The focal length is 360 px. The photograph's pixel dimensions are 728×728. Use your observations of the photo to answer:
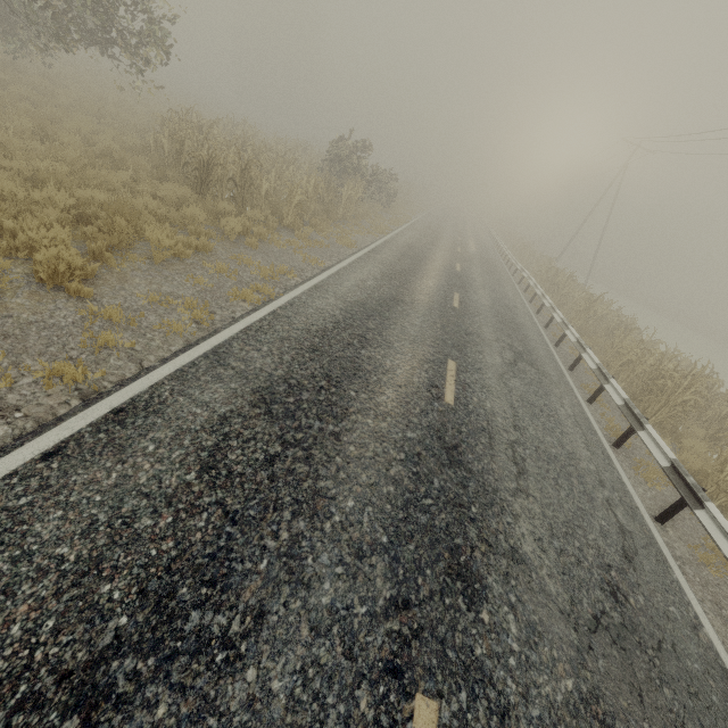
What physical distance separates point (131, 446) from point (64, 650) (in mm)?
1597

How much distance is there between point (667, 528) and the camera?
20.1ft

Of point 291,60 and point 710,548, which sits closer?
point 710,548

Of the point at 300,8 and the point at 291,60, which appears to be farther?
the point at 291,60

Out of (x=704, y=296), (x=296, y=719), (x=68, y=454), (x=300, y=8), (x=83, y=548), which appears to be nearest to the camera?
(x=296, y=719)

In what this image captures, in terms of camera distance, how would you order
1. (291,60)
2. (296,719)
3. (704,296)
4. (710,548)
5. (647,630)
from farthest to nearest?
1. (704,296)
2. (291,60)
3. (710,548)
4. (647,630)
5. (296,719)

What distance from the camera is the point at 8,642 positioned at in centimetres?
207

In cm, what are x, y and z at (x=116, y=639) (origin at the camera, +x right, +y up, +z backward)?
(-152, -169, -223)

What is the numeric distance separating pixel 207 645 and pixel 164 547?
77cm

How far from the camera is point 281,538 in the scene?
3.13m

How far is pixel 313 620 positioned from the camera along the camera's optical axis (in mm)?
2703

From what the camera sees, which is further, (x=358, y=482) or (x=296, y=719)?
(x=358, y=482)

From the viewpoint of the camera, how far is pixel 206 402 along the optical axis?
4168 mm

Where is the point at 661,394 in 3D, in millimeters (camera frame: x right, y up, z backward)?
(7846, -795, -9602)

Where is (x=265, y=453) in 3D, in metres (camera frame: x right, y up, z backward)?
(-1.04, -0.94, -3.84)

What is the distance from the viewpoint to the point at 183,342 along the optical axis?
515cm

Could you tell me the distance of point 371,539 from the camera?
345 cm

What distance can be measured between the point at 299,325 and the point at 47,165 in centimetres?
664

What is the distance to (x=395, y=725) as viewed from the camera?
2381mm

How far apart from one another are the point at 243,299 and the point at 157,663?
18.7 ft

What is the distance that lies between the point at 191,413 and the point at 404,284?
8417 millimetres
